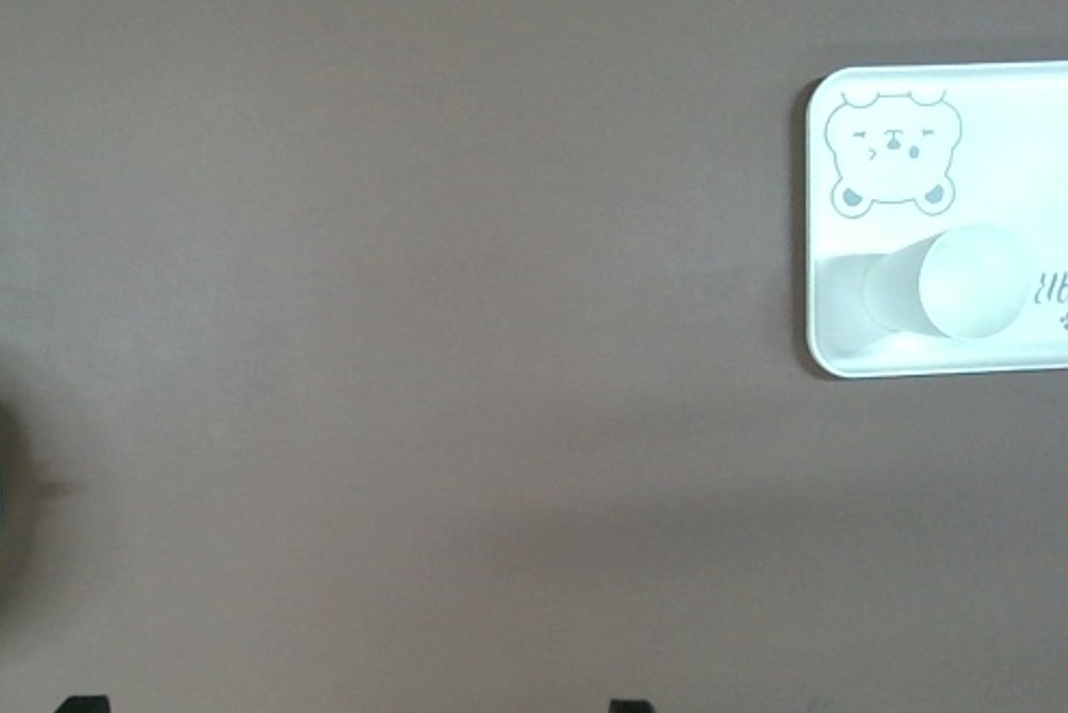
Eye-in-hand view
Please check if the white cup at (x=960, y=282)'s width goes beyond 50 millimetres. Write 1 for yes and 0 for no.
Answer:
1
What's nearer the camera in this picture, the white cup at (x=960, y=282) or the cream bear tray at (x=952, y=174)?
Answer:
the white cup
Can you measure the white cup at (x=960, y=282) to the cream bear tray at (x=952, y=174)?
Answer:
about 13.6 centimetres
